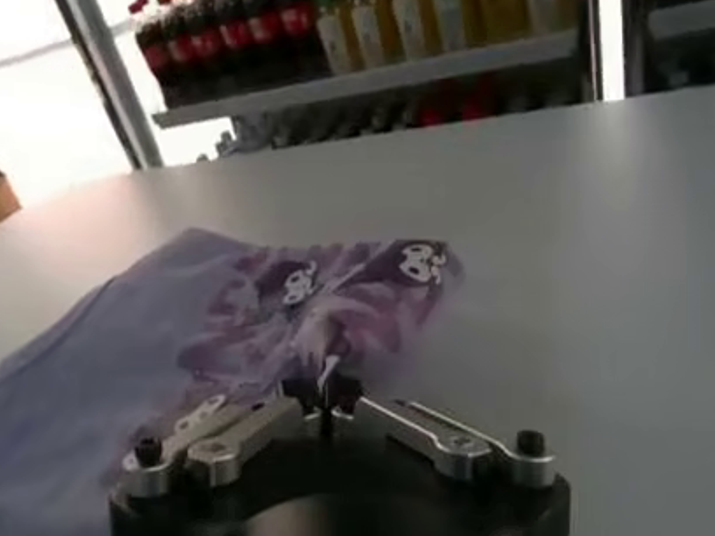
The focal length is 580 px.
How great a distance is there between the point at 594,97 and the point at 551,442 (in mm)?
764

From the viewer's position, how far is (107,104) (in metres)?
1.21

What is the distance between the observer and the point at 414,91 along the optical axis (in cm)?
127.1

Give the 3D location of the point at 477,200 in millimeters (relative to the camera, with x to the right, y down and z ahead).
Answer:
(83, -47, 415)

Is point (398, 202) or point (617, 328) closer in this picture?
point (617, 328)

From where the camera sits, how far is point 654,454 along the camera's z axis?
21.9 centimetres

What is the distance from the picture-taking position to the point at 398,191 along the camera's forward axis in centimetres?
46.1

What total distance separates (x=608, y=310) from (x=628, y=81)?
27.22 inches

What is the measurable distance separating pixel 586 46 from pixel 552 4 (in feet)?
0.36

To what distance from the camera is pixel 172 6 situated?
1155 mm

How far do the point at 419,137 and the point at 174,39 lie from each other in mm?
847

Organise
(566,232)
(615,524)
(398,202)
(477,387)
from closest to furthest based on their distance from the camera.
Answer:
(615,524) → (477,387) → (566,232) → (398,202)

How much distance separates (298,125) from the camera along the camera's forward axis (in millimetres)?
1374

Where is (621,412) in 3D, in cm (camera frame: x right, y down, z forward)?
(10.3, 5.7, 23.7)

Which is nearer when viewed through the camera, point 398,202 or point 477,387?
point 477,387

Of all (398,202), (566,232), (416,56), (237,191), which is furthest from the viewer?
(416,56)

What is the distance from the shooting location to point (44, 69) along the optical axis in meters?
2.16

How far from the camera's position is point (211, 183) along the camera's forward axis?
590mm

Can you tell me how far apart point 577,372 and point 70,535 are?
0.22 m

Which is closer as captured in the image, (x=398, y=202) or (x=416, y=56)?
(x=398, y=202)

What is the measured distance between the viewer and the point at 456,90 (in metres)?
1.19

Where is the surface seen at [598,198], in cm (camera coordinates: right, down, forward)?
(15.0, -4.3, 37.7)

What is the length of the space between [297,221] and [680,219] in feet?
0.86
